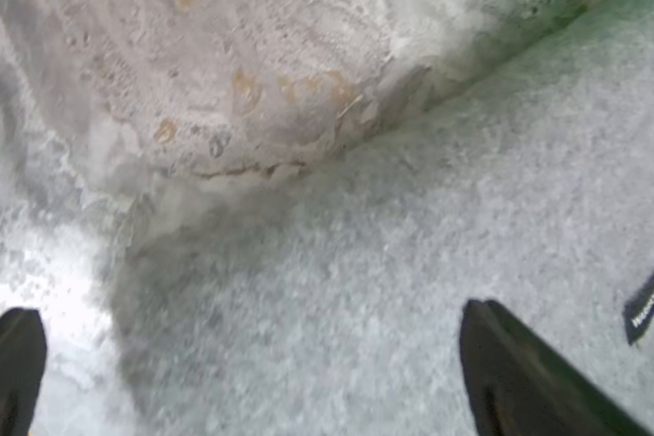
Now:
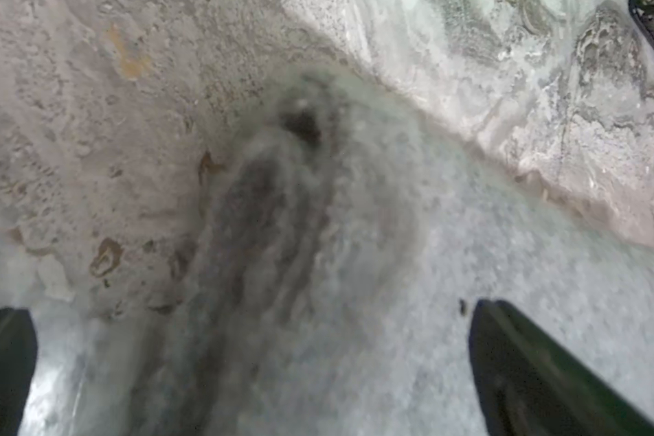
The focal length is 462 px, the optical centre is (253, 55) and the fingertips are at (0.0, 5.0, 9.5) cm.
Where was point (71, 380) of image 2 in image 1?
[140, 208]
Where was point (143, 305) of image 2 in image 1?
[189, 170]
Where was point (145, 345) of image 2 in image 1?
[190, 199]
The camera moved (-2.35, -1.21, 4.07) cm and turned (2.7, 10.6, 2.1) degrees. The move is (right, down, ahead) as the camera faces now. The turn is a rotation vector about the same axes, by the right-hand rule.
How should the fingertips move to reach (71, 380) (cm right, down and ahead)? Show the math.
Same point in image 1: (140, 208)
Lens distortion: small
Without the rotation = (140, 208) rotated by (-2.7, -10.6, -2.1) degrees = (48, 250)
Parallax in y = 250 - 380 = -130 px
Pixels from centre = 250 - 55 = 195 px
Depth = (focal length * move down - pixels from centre * move ahead) / parallax = (462 * (-1.21) - 195 * 4.07) / (-130) = (-559.02 - 793.65) / (-130) = -1352.67 / (-130) = 10.4 cm
Right of the camera ~ -4.1 cm
Down from the camera ~ 6.8 cm
From the fingertips = (right, down, depth) - fingertips = (-4.1, 6.8, 10.4) - (0.0, 5.0, 9.5) = (-4.1, 1.8, 0.9) cm
Between the fingers? no
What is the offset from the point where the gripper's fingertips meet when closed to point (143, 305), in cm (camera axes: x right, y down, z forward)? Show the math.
Same point in image 1: (189, 170)
Lens distortion: small
Without the rotation = (189, 170) rotated by (-2.7, -10.6, -2.1) degrees = (102, 203)
Parallax in y = 203 - 305 = -102 px
Pixels from centre = 203 - 55 = 148 px
Depth = (focal length * move down - pixels from centre * move ahead) / parallax = (462 * (-1.21) - 148 * 4.07) / (-102) = (-559.02 - 602.36) / (-102) = -1161.38 / (-102) = 11.4 cm
Right of the camera ~ -2.7 cm
Down from the camera ~ 5.8 cm
From the fingertips = (right, down, depth) - fingertips = (-2.7, 5.8, 11.4) - (0.0, 5.0, 9.5) = (-2.7, 0.8, 1.9) cm
Between the fingers? maybe
